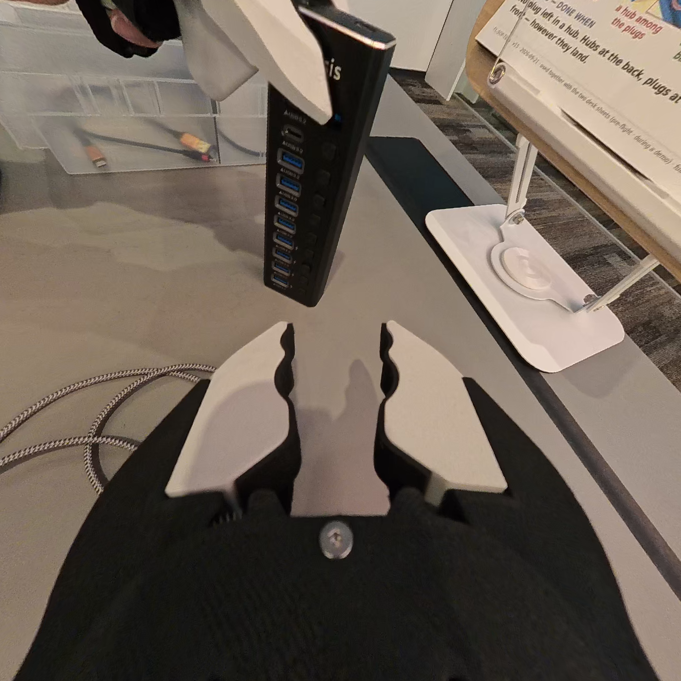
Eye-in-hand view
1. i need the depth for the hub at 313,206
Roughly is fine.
It's roughly 7 in from the lens.
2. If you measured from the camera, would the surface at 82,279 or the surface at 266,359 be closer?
The surface at 266,359 is closest.
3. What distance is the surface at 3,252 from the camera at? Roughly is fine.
8 in or so.
